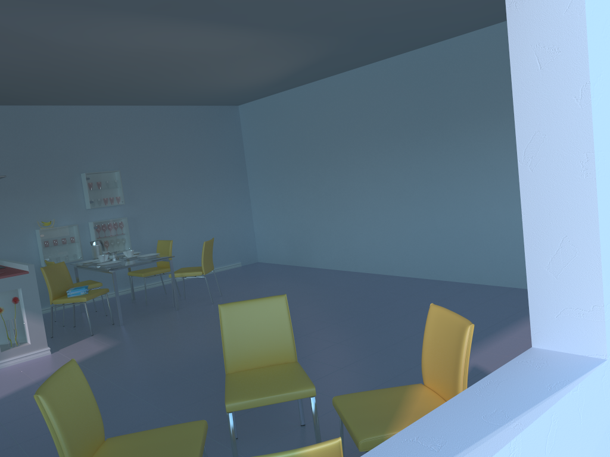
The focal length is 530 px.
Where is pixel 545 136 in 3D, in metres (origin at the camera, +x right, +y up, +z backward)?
(0.64, 0.24, -1.40)

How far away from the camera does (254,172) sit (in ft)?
27.0

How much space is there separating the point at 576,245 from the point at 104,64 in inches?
179

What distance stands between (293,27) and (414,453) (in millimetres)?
3926

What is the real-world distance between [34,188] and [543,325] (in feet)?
20.6

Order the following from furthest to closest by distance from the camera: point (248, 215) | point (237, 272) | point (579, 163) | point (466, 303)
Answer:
1. point (248, 215)
2. point (237, 272)
3. point (466, 303)
4. point (579, 163)

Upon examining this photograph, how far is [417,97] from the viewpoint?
18.8 ft

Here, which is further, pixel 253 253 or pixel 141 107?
pixel 253 253

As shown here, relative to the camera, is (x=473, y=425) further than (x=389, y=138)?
No

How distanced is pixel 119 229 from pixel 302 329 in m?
3.50

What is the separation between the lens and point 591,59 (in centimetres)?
131

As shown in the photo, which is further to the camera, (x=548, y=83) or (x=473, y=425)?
(x=548, y=83)

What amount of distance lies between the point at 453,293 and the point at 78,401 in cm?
391

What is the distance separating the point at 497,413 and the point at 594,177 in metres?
0.64

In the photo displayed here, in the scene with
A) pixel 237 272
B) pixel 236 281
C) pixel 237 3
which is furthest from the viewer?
pixel 237 272

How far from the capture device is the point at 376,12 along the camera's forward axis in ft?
13.7

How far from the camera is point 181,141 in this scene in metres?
7.63

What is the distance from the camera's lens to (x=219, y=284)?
6996 millimetres

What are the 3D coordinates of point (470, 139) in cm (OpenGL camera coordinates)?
(164, 88, -524)

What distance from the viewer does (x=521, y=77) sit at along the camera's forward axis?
1.43m

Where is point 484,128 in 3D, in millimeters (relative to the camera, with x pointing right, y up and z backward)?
(1738, 975, -5130)

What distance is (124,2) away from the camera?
11.0ft

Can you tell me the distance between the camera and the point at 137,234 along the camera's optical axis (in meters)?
7.19
